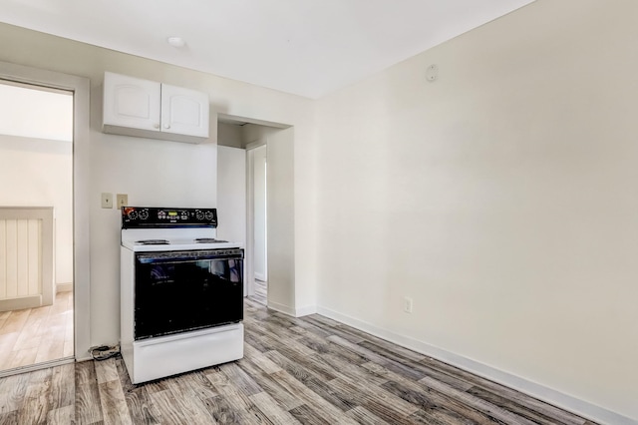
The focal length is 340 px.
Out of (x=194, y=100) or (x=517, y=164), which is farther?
(x=194, y=100)

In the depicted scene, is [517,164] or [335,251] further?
[335,251]

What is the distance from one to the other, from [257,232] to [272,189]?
1931mm

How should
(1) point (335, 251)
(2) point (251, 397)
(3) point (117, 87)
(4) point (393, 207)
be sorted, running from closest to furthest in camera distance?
1. (2) point (251, 397)
2. (3) point (117, 87)
3. (4) point (393, 207)
4. (1) point (335, 251)

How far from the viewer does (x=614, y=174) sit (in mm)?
1795

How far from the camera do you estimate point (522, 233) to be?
2.14m

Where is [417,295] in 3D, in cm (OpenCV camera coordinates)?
(79, 67, 277)

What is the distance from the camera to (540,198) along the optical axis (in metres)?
2.06

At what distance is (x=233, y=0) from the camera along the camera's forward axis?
210 centimetres

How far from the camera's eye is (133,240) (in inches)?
103

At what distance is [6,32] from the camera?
7.64 ft

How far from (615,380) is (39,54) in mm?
4101

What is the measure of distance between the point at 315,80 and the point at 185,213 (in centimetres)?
176

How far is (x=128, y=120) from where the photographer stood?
8.20ft

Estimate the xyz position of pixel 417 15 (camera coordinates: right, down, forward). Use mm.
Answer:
(643, -1289, 2250)

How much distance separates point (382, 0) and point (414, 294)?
6.95ft

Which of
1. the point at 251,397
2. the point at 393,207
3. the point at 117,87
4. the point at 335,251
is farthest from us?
the point at 335,251

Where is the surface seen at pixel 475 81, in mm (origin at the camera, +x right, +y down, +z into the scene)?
(1088, -914, 2396)

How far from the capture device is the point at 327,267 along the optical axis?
12.2 ft

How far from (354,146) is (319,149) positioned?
565 millimetres

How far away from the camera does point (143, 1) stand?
6.91ft

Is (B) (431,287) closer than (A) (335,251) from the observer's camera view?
Yes

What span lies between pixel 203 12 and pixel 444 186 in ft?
6.70
